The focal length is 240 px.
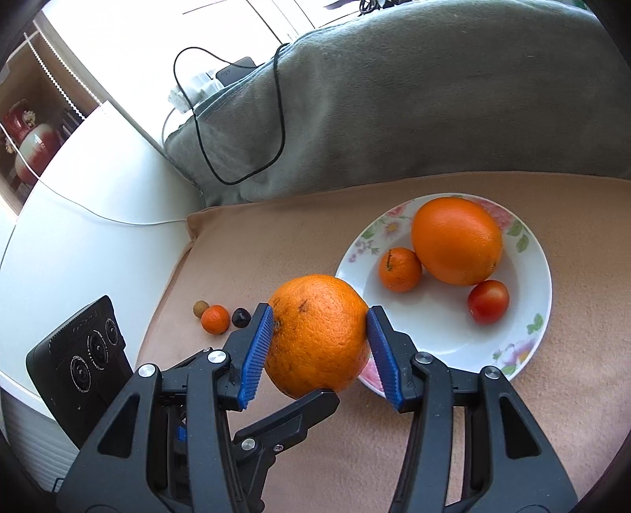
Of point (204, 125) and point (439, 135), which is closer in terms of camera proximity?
point (439, 135)

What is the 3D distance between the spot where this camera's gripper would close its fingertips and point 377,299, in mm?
91

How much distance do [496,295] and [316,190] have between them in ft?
0.810

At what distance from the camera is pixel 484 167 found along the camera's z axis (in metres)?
0.197

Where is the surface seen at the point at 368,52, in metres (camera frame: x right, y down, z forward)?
(0.041, -0.156, 0.142)

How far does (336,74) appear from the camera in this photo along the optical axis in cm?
16.8

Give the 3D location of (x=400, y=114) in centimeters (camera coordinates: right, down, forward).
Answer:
(7.3, -11.8, 18.0)

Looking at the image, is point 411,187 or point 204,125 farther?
point 204,125

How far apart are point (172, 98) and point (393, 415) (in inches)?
20.14

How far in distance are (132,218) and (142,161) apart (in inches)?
4.70

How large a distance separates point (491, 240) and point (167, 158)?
1.749ft

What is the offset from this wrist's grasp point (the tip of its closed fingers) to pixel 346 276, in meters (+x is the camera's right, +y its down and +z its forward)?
(0.025, -0.013, 0.084)

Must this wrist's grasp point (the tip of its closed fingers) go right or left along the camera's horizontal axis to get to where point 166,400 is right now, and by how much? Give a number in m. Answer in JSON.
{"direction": "left", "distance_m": 0.052}

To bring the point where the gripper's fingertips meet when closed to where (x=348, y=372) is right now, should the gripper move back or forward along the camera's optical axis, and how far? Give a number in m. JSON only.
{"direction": "back", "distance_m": 0.022}

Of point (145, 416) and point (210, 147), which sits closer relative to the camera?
point (145, 416)

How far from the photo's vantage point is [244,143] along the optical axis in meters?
0.285

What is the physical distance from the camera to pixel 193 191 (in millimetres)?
491

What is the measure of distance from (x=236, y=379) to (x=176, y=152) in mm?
457

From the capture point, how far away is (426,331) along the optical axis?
17.1 centimetres

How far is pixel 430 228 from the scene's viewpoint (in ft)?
0.521

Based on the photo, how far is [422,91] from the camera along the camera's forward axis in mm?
154

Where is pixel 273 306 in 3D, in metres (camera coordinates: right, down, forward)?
(-0.023, 0.030, 0.125)

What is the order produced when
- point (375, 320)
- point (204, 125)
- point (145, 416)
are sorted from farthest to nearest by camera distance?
point (204, 125)
point (375, 320)
point (145, 416)

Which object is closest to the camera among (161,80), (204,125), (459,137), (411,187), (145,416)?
(145,416)

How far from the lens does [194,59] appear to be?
10.68 inches

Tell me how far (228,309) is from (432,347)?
26.5 centimetres

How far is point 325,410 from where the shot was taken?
10.0 centimetres
